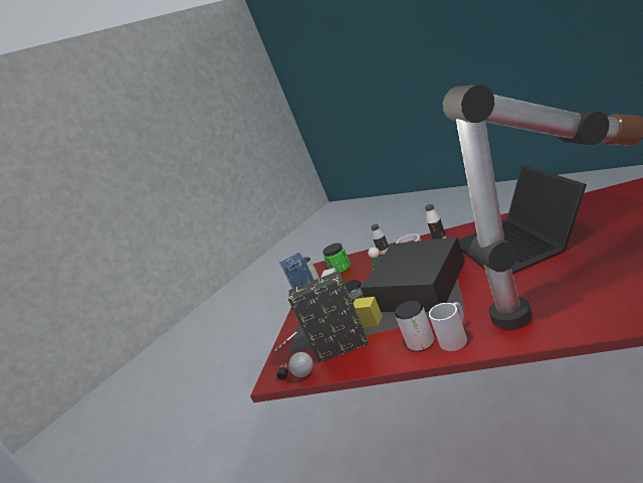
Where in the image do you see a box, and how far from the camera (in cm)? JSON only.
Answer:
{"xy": [415, 274], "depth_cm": 128.4}

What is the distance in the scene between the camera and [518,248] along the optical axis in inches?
53.13

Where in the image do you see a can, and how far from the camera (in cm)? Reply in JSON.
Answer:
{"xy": [414, 325], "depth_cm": 109.5}

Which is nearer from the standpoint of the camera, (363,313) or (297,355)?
(297,355)

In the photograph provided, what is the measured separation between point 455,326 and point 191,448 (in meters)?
2.03

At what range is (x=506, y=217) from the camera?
61.95 inches

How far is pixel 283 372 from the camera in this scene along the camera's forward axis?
1236 mm

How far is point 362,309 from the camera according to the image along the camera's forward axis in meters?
1.29

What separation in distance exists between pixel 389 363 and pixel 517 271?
46.7cm

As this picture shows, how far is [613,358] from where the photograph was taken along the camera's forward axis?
1.94 metres

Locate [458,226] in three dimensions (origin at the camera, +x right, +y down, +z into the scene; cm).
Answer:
(51.3, -5.5, 165.7)

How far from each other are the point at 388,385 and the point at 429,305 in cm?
123.4

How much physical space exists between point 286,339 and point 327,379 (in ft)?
0.90

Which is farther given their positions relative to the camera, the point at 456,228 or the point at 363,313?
the point at 456,228

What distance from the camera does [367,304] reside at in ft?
4.22

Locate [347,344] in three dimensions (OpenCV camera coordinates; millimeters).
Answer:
(71, 287, 1231)

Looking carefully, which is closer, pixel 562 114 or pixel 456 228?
pixel 562 114

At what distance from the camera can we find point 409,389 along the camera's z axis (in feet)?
7.38

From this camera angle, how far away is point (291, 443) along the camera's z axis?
2240 millimetres

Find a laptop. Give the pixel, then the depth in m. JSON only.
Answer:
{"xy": [538, 216], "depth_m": 1.378}
